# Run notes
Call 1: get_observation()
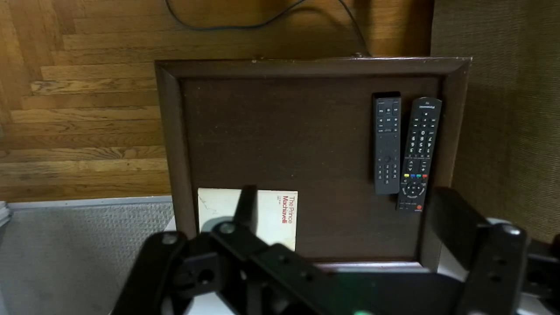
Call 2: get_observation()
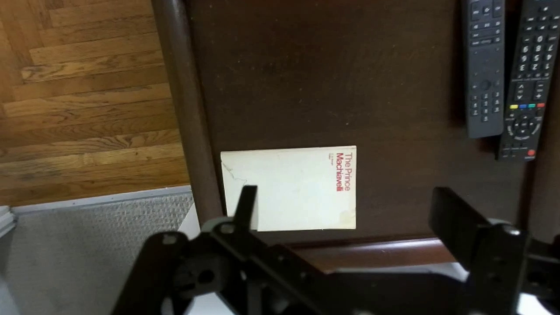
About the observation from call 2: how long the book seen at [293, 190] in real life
0.190m, roughly.
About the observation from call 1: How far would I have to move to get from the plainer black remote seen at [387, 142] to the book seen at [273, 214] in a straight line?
roughly 0.249m
